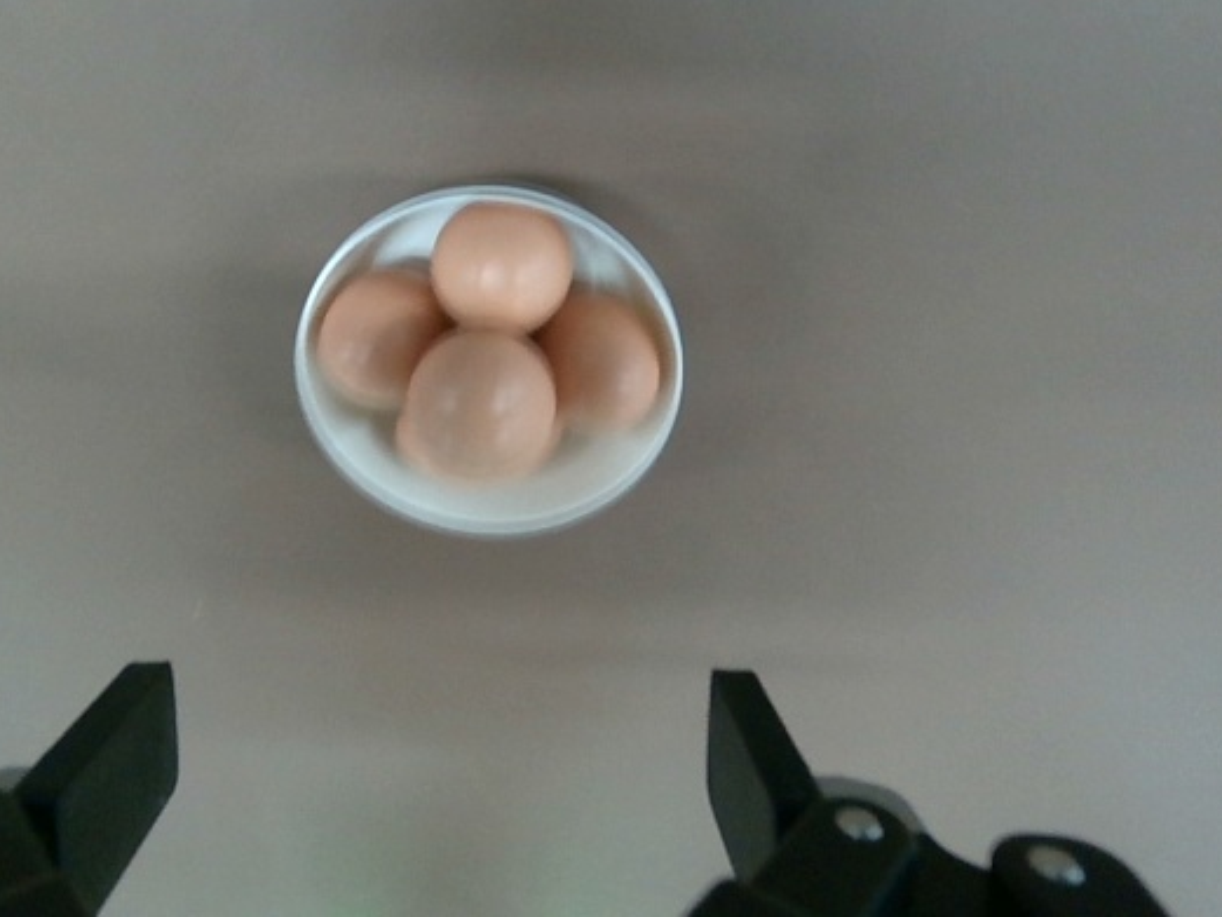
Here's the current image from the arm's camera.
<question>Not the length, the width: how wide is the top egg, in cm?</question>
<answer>Roughly 4 centimeters.</answer>
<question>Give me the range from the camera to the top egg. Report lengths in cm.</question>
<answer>Roughly 26 centimeters.</answer>
